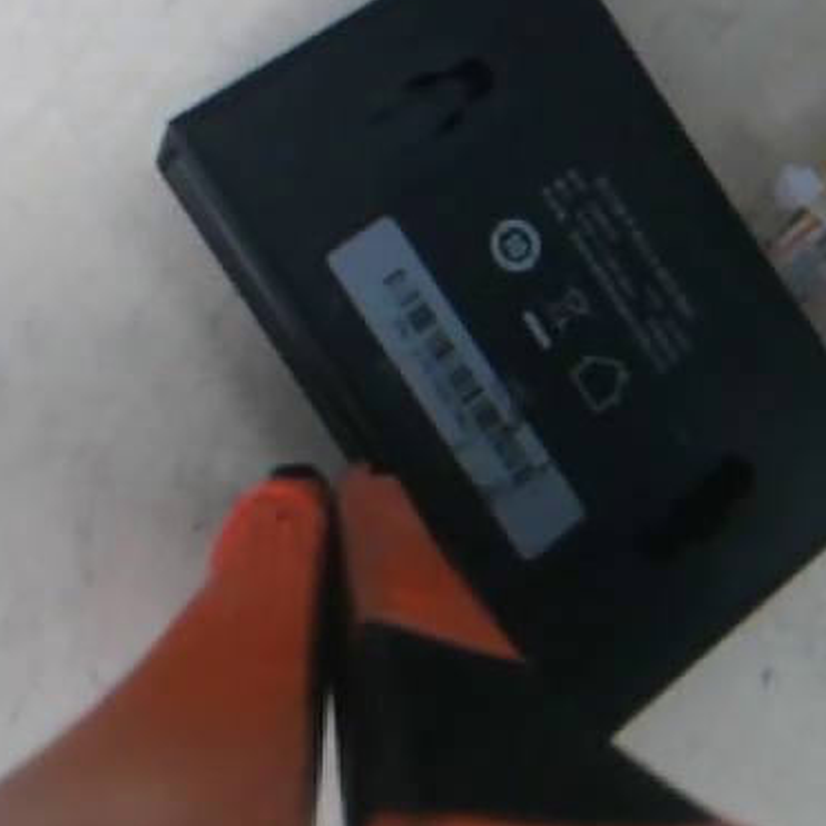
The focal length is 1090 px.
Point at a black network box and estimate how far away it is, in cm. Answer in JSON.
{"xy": [531, 306], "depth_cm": 11.8}
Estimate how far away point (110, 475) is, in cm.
12.9
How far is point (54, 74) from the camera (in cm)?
13.4
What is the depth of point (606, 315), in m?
0.120
